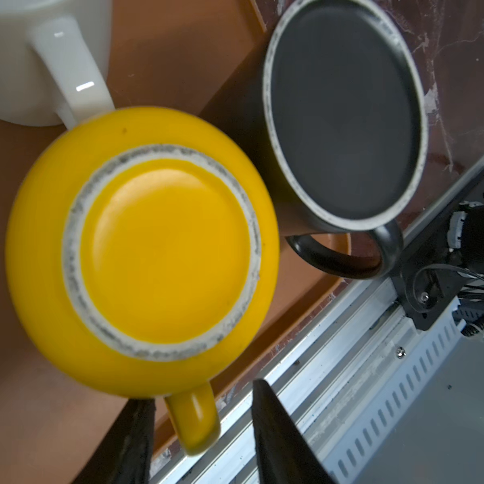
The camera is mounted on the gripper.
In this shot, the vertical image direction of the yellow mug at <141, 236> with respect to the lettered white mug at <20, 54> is down.
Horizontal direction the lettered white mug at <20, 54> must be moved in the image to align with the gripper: right.
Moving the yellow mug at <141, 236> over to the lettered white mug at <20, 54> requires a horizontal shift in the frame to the left.
